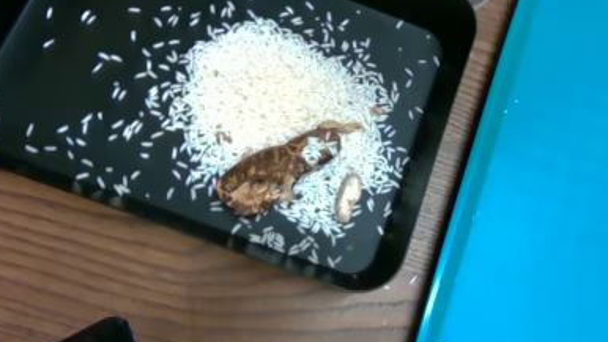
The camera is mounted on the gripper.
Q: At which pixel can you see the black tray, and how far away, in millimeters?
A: (35, 87), 318 millimetres
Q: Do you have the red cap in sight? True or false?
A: false
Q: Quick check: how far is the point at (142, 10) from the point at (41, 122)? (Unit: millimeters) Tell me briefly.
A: Looks like 87 millimetres.
